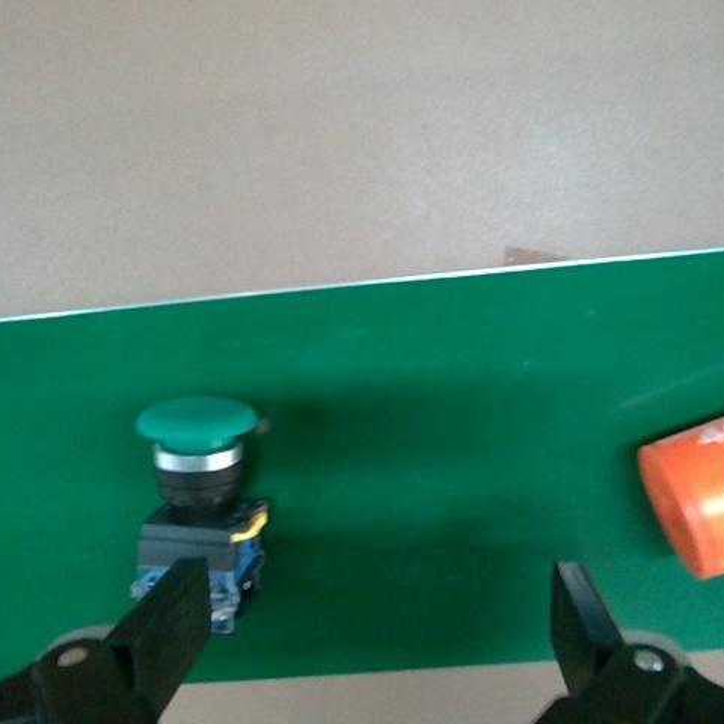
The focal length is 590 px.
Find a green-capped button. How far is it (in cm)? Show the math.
Position in the image: (190, 426)
Edge pixels: (136, 426), (255, 426)
Apparent span = 255 - 136 = 119 px
Physical span ≈ 4.0 cm
Distance from the camera = focal length × physical span / apparent span = 590 × 4.0 / 119 = 19.8 cm
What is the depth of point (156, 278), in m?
0.284
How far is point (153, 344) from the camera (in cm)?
21.4
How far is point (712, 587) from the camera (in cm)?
21.4
